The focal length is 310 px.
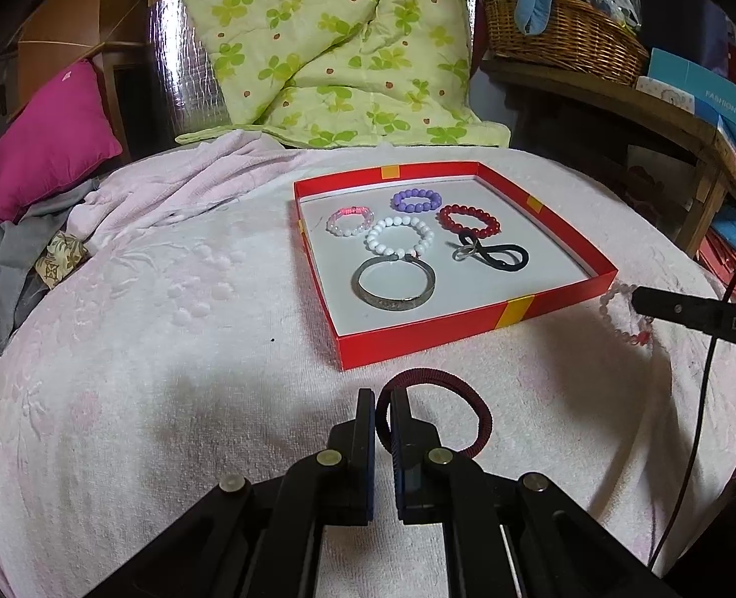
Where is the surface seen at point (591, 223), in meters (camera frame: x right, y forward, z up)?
(0.325, 0.358, 0.118)

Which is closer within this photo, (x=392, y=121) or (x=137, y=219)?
(x=137, y=219)

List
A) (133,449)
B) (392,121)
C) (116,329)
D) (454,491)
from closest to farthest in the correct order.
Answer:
1. (454,491)
2. (133,449)
3. (116,329)
4. (392,121)

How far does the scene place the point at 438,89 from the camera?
716mm

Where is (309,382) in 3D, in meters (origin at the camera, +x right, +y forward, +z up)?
(-0.038, 0.189, -0.053)

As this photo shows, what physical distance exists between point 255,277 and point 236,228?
0.109m

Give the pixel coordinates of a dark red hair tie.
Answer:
[435,415]

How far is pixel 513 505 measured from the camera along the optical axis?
0.060 meters

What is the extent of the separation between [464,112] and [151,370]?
94.8 centimetres

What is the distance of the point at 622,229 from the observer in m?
0.357

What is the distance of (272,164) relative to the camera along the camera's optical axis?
0.495 metres

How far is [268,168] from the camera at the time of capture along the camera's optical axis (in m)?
0.489

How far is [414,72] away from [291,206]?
64.1 centimetres

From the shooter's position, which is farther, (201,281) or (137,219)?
(137,219)

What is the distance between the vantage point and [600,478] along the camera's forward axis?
0.123 metres

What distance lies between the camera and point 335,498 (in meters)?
0.067

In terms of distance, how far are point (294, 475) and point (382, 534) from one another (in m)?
0.090

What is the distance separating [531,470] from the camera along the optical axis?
136 millimetres

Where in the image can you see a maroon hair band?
[458, 395]
